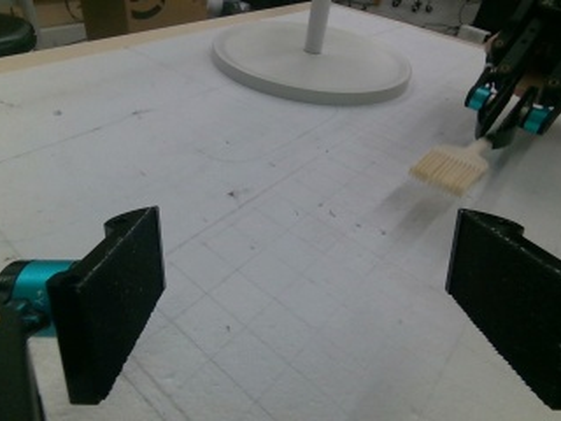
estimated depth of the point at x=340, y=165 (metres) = 0.260
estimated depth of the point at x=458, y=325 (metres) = 0.171
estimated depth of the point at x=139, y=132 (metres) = 0.261
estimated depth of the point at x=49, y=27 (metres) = 2.194
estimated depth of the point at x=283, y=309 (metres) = 0.165
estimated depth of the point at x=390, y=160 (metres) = 0.274
